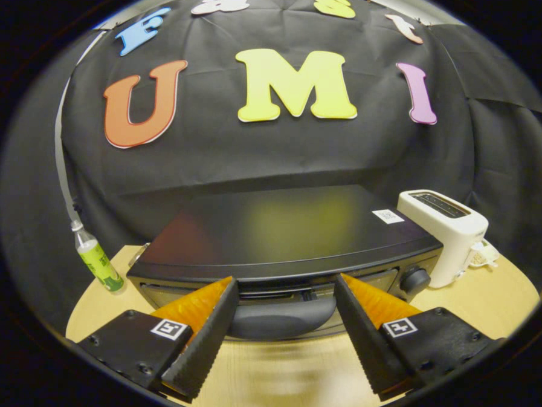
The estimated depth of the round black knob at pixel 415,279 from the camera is 14.4 centimetres.
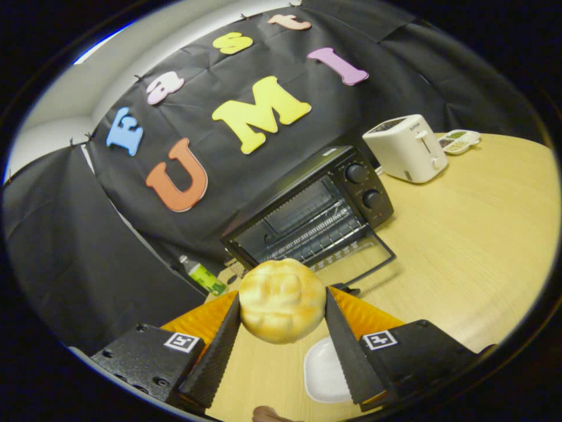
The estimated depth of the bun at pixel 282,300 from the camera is 11.5 centimetres.
